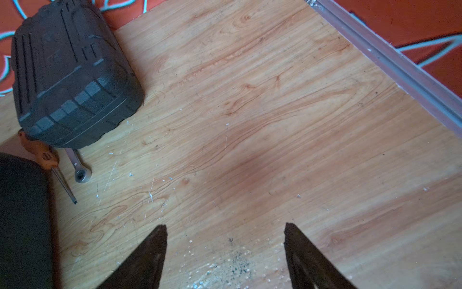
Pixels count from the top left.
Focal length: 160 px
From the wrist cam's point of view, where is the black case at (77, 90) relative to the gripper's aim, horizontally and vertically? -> Left by 6.8 inches; up by 2.1 inches
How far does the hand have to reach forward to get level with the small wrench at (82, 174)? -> About 4.7 inches
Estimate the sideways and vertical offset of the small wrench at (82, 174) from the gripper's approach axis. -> Left by 8.0 inches; down by 2.0 inches
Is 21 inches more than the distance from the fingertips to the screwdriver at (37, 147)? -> Yes
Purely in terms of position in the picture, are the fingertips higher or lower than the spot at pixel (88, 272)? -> Higher
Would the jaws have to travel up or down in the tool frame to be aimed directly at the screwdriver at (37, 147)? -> Down
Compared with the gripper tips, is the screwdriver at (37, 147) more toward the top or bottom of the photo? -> Top
